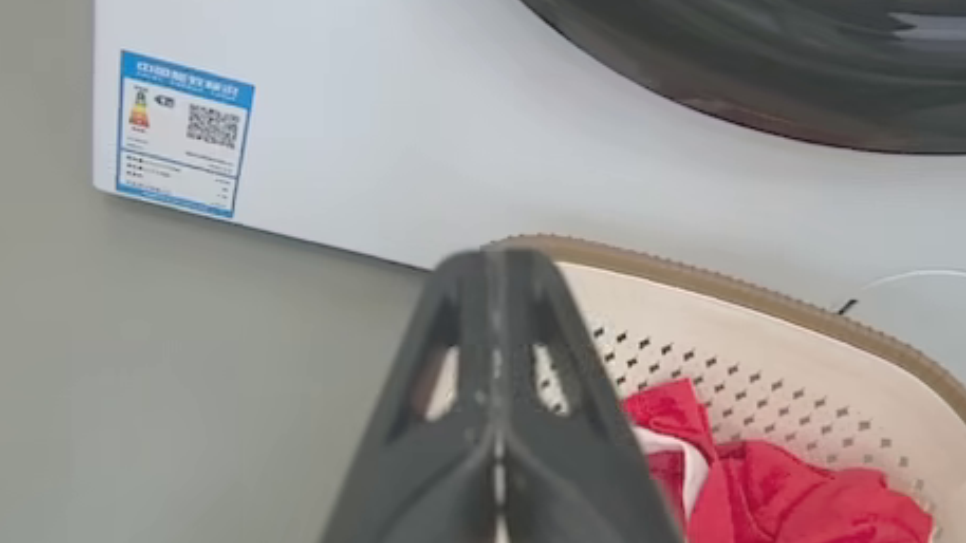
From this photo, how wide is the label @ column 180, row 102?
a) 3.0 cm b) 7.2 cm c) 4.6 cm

b)

